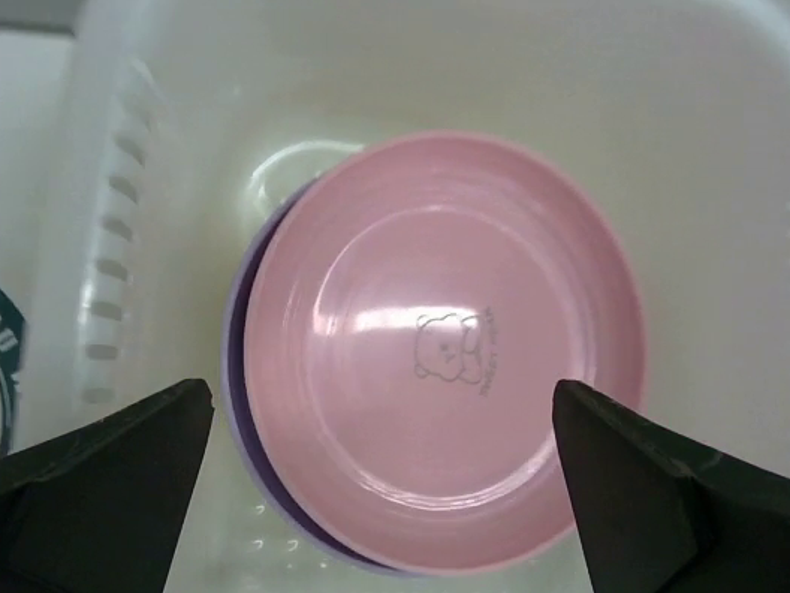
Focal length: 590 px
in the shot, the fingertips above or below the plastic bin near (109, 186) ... Below
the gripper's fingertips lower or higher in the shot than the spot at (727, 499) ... Higher
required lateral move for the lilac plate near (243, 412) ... Left
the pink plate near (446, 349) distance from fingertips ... 12.9 centimetres
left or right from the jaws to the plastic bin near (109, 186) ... Left
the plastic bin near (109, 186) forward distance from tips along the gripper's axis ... 5.5 centimetres
